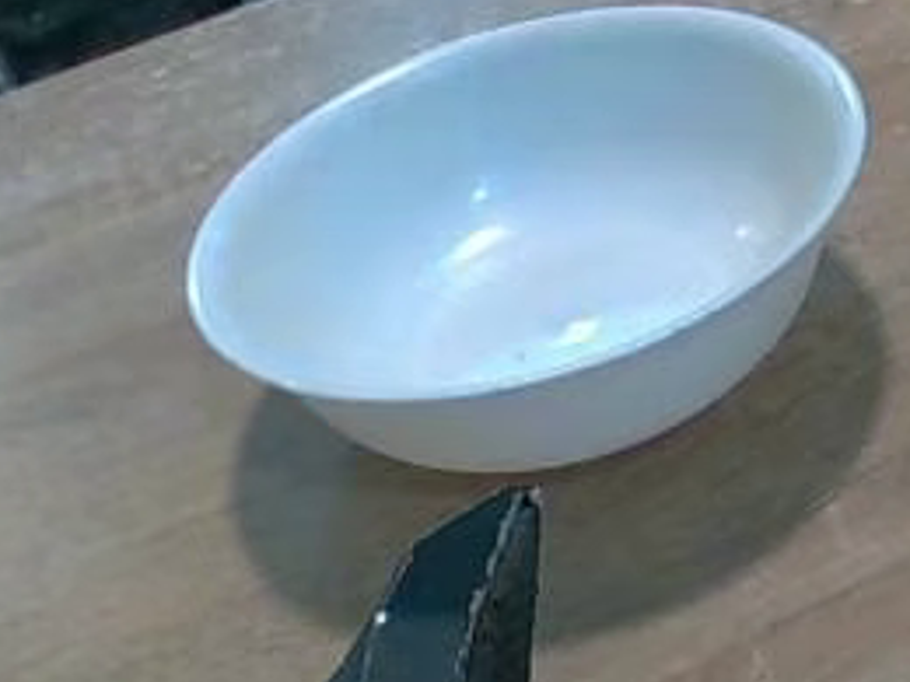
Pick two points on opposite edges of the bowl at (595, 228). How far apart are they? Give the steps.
Actual size ≈ 13.9 cm
Endpoints: (207, 339), (863, 152)
Size in pixels = √((863 - 207)² + (339 - 152)²) = 682 px
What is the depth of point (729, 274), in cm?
34.2
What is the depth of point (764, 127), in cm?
34.0
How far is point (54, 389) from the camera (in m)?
0.381
